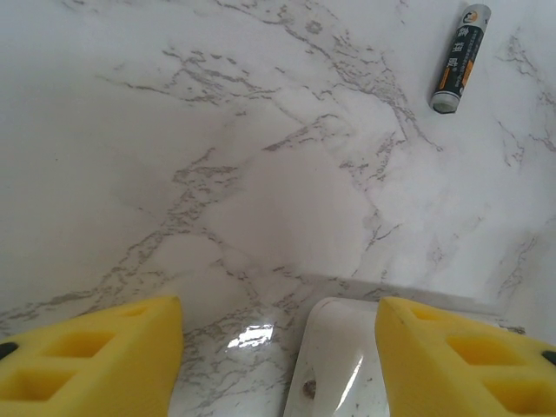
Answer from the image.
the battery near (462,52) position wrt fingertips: right by 68 millimeters, up by 61 millimeters, forward by 72 millimeters
